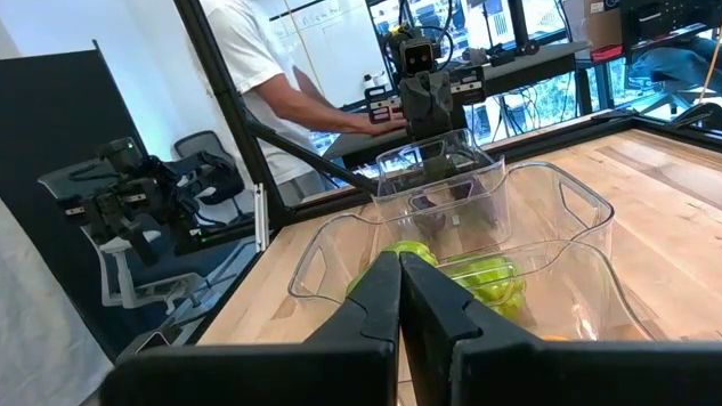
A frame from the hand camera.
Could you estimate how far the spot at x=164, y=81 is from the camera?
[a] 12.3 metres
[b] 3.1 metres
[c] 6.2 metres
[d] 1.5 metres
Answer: b
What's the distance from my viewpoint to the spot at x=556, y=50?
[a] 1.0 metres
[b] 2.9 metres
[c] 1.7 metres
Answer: a
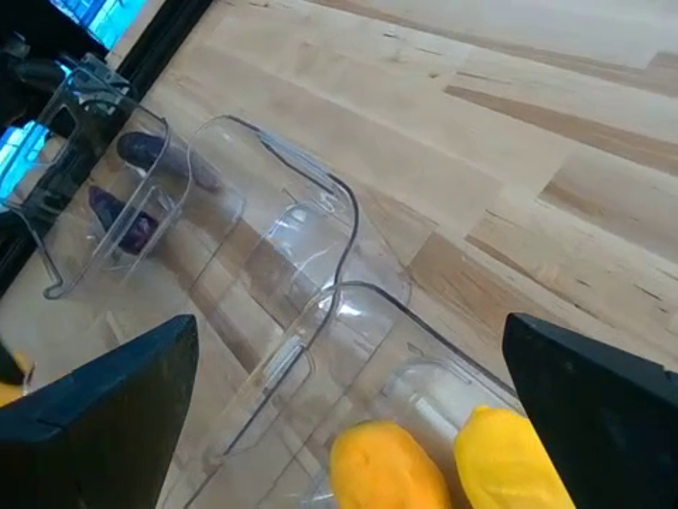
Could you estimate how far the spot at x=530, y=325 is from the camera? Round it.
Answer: 0.1 metres
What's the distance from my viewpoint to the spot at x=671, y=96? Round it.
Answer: 0.3 metres
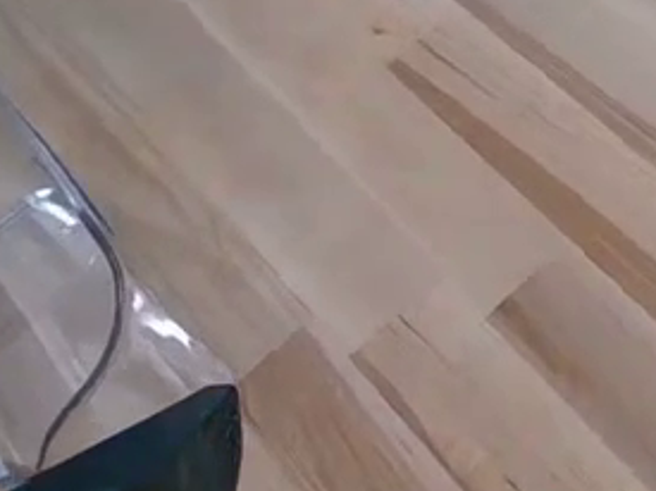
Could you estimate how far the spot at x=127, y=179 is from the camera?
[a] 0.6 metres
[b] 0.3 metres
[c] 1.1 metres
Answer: b
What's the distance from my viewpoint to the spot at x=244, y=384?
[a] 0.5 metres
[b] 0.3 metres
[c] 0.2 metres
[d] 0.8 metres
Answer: b
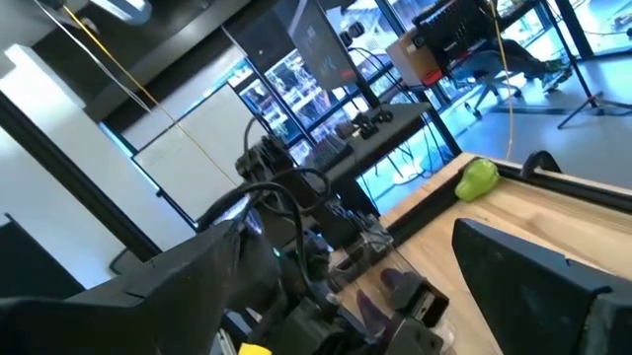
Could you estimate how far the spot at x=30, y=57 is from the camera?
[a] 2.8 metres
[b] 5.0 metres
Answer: a
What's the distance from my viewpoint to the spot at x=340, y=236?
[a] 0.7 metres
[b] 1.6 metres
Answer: a
